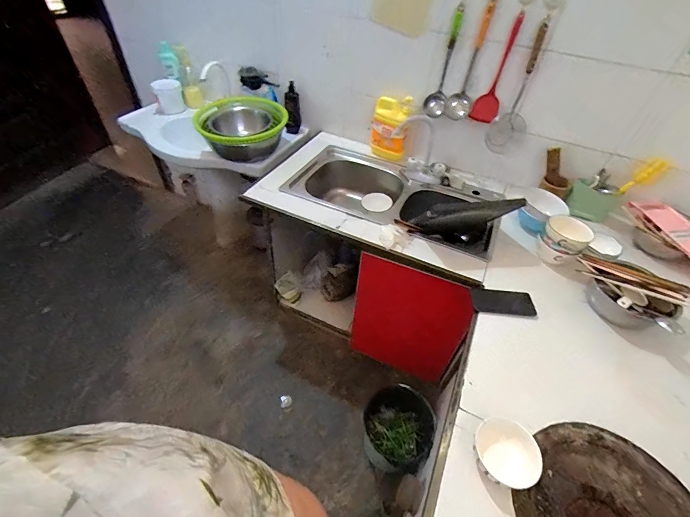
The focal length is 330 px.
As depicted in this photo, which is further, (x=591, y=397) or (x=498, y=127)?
(x=498, y=127)

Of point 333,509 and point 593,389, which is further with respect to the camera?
point 333,509

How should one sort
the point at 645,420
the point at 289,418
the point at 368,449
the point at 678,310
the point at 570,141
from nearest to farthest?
the point at 645,420
the point at 678,310
the point at 570,141
the point at 368,449
the point at 289,418

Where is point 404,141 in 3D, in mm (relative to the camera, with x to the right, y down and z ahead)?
(238, -468, 1338)

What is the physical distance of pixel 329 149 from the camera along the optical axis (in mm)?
1453

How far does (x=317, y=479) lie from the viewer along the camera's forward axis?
4.146 feet

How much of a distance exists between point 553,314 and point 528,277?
0.130m

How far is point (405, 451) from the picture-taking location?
1200 mm

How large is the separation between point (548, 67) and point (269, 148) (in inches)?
40.32

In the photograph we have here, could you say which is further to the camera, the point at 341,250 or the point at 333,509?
the point at 341,250

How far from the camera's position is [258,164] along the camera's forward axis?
56.80 inches

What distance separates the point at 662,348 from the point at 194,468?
1.078m

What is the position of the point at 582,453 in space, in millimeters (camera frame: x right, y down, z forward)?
(478, 394, 675)

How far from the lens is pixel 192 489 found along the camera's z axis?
16.5 centimetres

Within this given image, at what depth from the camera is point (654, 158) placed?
41.51 inches

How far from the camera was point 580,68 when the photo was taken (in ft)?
3.336

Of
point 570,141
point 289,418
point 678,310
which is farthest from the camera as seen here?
point 289,418

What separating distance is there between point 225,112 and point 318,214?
24.99 inches

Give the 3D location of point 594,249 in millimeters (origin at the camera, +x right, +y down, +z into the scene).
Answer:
(705, -25, 947)

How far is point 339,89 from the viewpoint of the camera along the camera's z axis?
4.818ft

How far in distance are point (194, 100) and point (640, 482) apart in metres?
2.086

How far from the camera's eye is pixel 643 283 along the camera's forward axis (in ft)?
2.822

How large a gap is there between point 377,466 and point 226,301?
108.8cm
